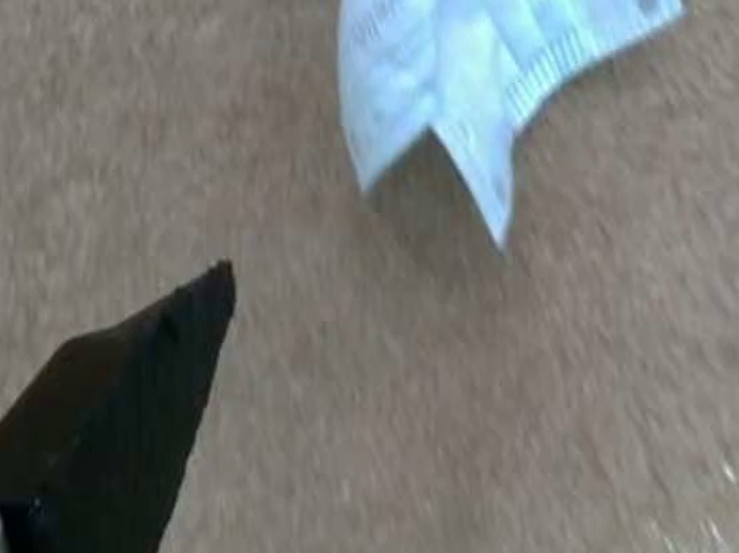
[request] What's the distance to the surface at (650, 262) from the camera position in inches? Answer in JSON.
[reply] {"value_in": 7.3}
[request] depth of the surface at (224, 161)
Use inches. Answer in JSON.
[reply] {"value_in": 7.6}
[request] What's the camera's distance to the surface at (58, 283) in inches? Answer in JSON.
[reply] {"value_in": 7.9}
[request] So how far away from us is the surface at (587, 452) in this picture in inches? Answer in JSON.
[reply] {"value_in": 7.4}
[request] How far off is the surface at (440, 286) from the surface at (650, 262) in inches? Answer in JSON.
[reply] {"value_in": 2.4}
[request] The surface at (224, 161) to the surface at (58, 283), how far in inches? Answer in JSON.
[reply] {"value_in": 2.1}
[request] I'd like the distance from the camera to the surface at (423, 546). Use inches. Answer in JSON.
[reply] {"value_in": 7.6}
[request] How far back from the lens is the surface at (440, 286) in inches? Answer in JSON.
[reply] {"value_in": 7.5}
